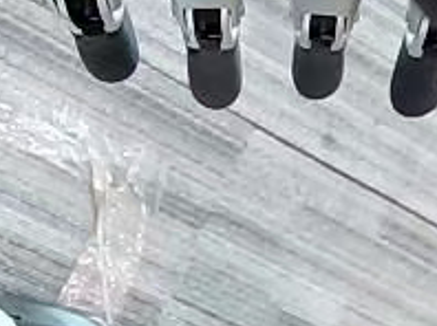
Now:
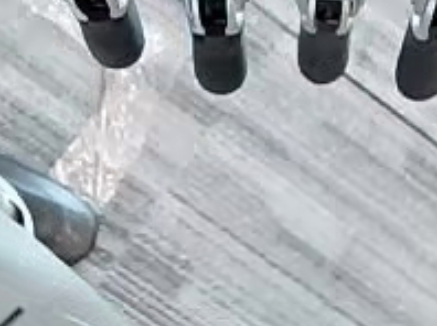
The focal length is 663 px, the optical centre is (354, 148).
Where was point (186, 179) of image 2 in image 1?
[187, 282]
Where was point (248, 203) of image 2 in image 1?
[247, 293]
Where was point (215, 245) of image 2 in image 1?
out of view
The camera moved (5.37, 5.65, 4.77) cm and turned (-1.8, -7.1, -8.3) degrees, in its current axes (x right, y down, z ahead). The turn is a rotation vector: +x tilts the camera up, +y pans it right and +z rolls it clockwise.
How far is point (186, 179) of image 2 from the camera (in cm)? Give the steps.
Match in image 1: (187, 282)
Lens distortion: small
With the camera's turn undone = (187, 282) rotated by (1.8, 7.1, 8.3) degrees = (257, 239)
Parallax in x = 257 − 186 = 71 px
Pixels from centre = 257 − 354 = -97 px
Depth = (focal length × move right − pixels from centre × move ahead) ÷ parallax = (663 × 5.37 − (-97) × 4.77) ÷ 71 = (3560.31 − (-462.69)) ÷ 71 = 4023 ÷ 71 = 56.7 cm
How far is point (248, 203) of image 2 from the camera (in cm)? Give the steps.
Match in image 1: (247, 293)
Lens distortion: small
With the camera's turn undone = (247, 293) rotated by (1.8, 7.1, 8.3) degrees = (312, 259)
Parallax in x = 312 − 248 = 64 px
Pixels from centre = 312 − 354 = -42 px
Depth = (focal length × move right − pixels from centre × move ahead) ÷ parallax = (663 × 5.37 − (-42) × 4.77) ÷ 64 = (3560.31 − (-200.34)) ÷ 64 = 3760.65 ÷ 64 = 58.8 cm
